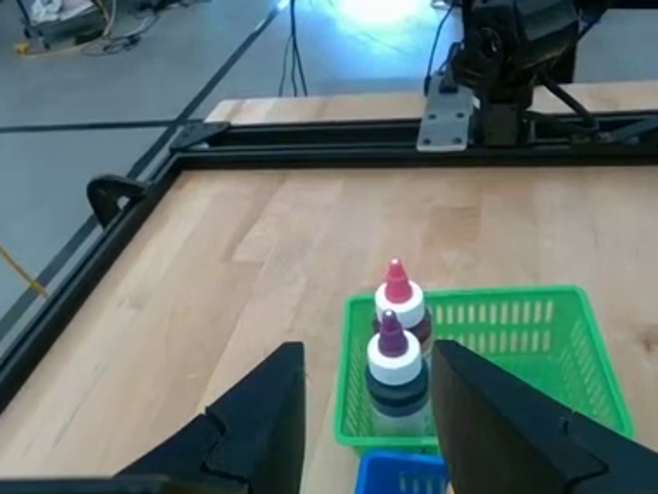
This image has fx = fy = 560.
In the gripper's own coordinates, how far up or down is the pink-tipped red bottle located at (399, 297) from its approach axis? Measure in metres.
0.064 m down
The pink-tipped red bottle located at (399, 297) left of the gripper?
no
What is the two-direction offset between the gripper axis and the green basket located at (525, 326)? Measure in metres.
0.128 m right / 0.110 m down
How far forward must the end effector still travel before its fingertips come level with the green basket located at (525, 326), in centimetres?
23.5 cm
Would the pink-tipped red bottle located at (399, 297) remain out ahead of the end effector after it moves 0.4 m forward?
no
